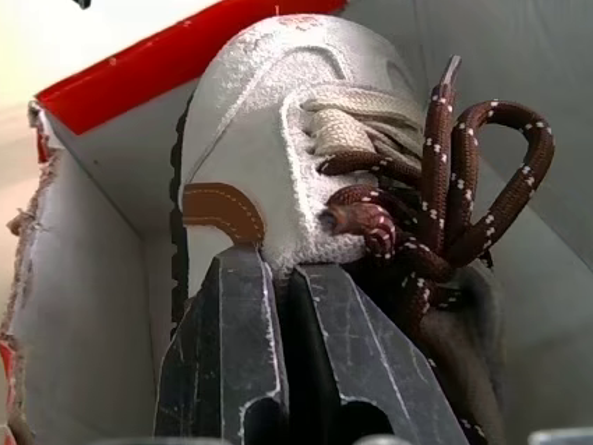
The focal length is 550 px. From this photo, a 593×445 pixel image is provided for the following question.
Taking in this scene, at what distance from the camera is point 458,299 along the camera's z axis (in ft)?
0.349

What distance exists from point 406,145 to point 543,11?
0.260 ft

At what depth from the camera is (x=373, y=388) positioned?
0.064 metres

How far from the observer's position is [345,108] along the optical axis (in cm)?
13.1

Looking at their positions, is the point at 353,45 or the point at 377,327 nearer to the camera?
the point at 377,327

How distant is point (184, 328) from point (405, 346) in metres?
0.029

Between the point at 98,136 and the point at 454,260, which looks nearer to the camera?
the point at 454,260

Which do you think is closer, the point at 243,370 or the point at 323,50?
the point at 243,370

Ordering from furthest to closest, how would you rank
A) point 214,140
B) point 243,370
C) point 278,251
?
1. point 214,140
2. point 278,251
3. point 243,370

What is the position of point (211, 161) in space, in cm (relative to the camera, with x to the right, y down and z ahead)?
(-2.0, -1.4, 12.8)

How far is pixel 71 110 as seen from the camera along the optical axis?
19.9cm

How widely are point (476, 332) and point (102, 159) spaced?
0.164 meters

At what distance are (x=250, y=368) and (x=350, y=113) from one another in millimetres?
82

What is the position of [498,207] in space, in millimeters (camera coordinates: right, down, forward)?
(37, -3, 106)

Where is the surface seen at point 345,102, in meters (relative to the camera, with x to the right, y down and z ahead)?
(0.011, -0.028, 0.133)

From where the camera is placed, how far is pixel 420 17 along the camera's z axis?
23.6 cm

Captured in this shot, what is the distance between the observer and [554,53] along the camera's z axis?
0.575ft

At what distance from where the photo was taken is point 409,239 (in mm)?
101

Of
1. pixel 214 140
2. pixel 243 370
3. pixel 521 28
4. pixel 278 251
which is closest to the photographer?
pixel 243 370

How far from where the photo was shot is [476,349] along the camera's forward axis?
0.103 meters

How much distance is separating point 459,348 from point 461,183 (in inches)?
1.23

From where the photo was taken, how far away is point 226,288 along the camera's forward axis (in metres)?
0.075
